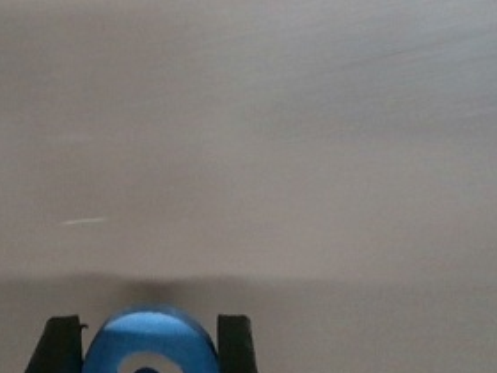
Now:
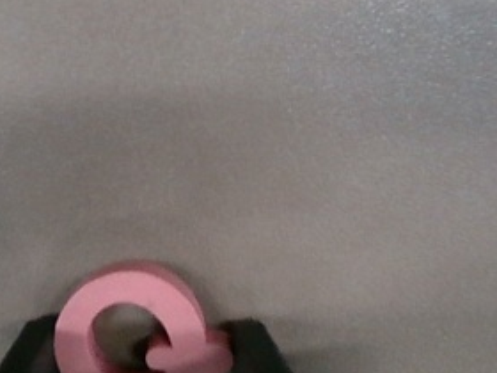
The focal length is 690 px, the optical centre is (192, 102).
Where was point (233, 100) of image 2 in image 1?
out of view
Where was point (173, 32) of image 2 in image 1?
out of view
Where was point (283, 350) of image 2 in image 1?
on the gripper
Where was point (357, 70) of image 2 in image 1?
out of view
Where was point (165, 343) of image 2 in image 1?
moved
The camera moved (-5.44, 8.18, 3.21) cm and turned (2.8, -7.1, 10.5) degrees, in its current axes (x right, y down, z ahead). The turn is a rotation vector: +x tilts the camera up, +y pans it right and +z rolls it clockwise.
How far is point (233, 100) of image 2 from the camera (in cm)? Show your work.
Same point in image 1: out of view, so can't triangulate
Estimated depth ≈ 15.3 cm
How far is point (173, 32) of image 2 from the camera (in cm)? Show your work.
Same point in image 1: out of view, so can't triangulate
Estimated depth ≈ 15.3 cm
